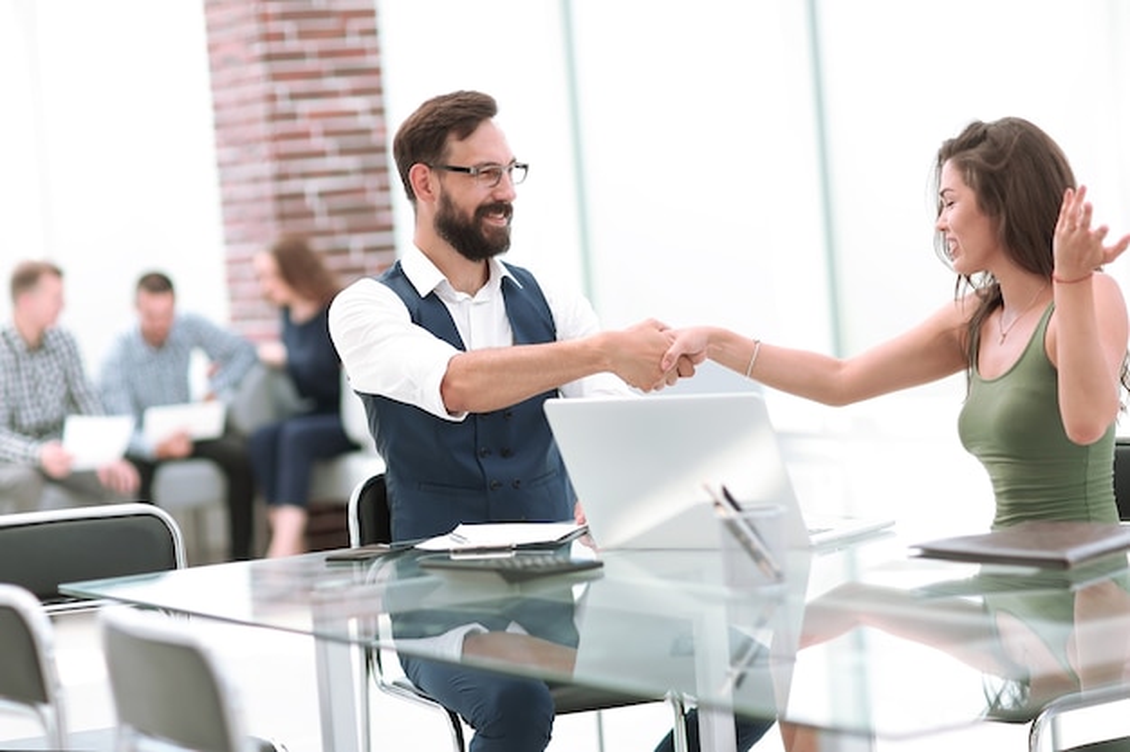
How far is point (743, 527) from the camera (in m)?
2.080
